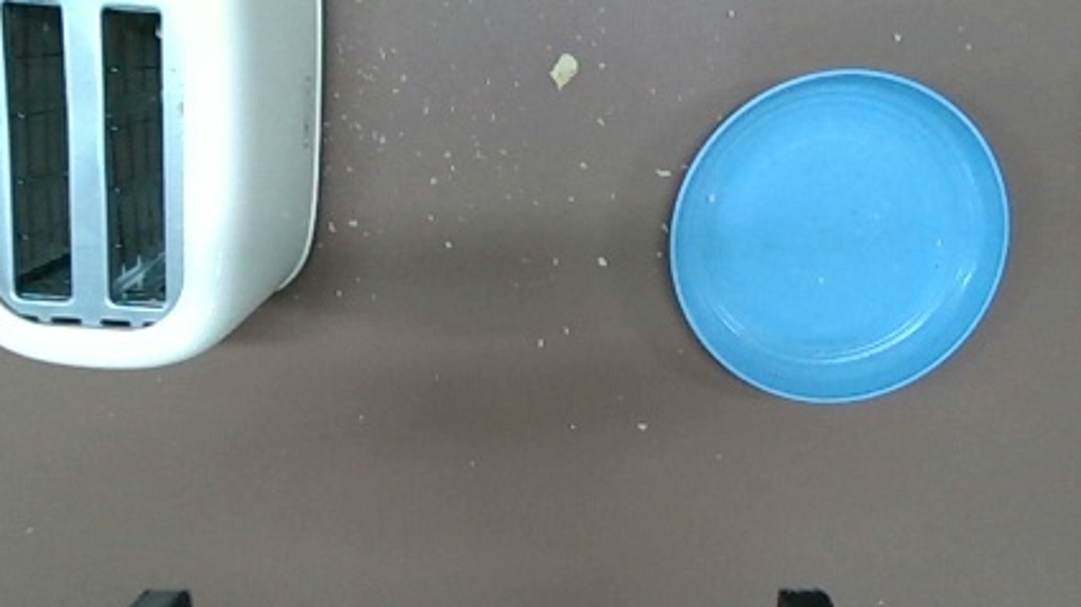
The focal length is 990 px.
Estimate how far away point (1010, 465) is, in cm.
63.0
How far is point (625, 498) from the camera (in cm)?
63.1
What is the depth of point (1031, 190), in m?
0.590
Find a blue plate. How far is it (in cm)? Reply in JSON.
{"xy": [840, 215], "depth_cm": 58.7}
